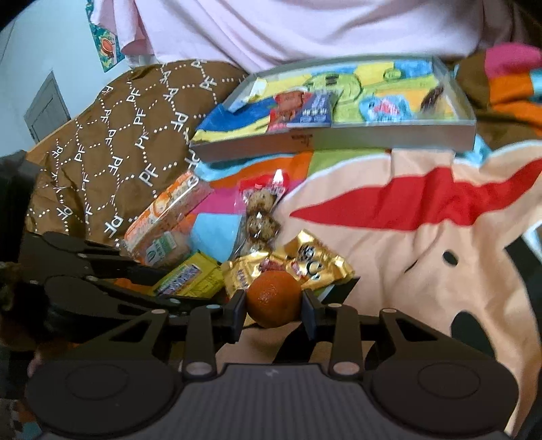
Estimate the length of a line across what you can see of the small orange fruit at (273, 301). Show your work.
Actual size ≈ 3.2 cm
Opposite edges: (273, 270), (273, 327)
Apparent size = 327 − 270 = 57 px
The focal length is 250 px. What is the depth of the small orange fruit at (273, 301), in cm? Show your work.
Depth = focal length × actual size ÷ apparent size = 250 × 3.2 ÷ 57 = 14.0 cm
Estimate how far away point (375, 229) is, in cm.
20.5
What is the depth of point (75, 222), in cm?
31.2
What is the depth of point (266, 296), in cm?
12.9
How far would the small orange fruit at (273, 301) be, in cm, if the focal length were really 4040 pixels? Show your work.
Depth = focal length × actual size ÷ apparent size = 4040 × 3.2 ÷ 57 = 226.8 cm
